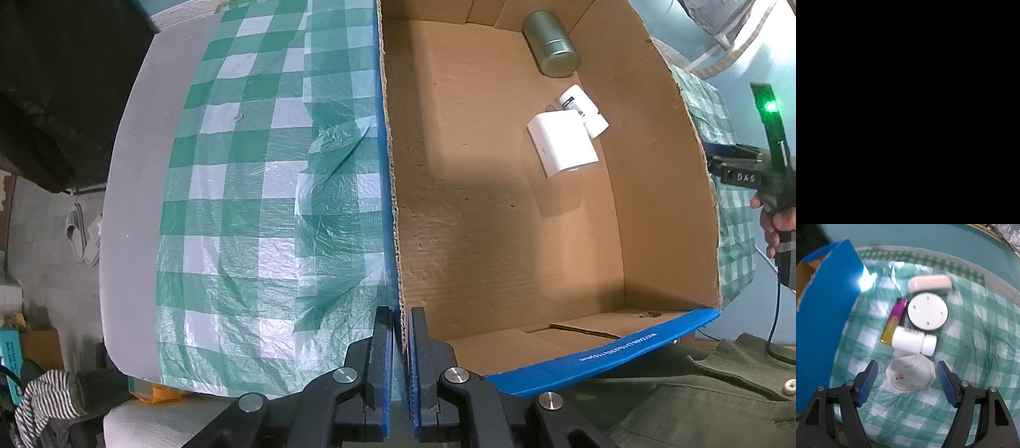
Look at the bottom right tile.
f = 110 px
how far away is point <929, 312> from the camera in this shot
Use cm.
Approx. 14.3 cm.
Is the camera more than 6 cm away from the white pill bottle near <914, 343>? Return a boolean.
True
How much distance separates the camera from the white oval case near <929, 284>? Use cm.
Approx. 14.7 cm.
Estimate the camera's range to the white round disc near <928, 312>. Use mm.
Approx. 144 mm.
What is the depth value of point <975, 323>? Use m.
Approx. 0.161 m.
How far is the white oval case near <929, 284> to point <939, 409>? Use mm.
Approx. 203 mm.
